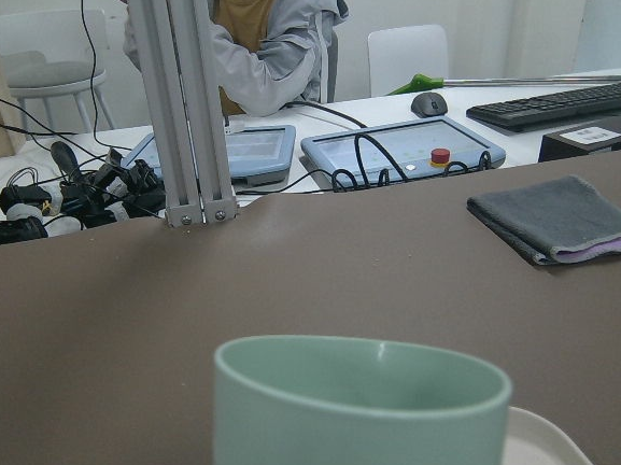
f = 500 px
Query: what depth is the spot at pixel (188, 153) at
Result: 0.461 meters.
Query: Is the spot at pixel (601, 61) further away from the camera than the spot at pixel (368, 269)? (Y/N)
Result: Y.
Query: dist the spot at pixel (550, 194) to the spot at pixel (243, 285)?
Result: 0.314 meters.
